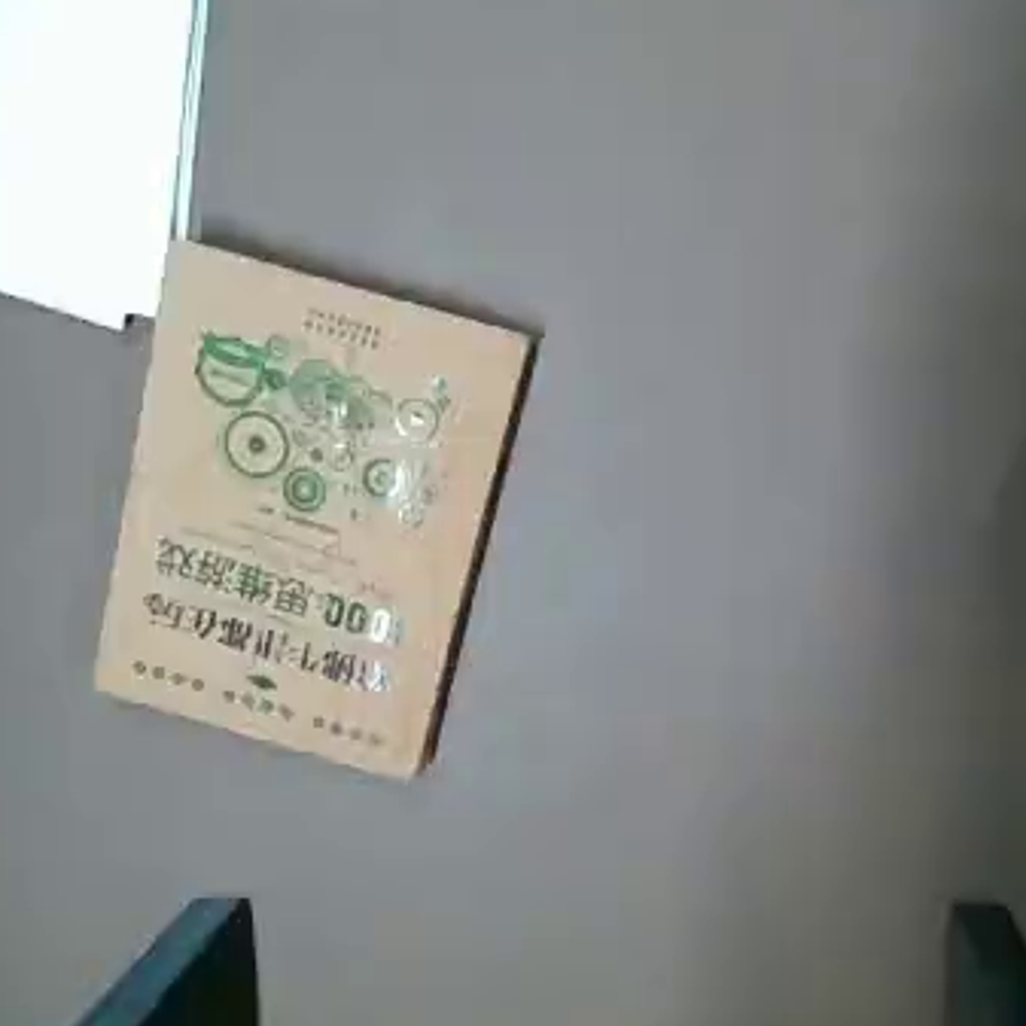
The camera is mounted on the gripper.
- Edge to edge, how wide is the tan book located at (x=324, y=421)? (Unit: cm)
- 16.9cm
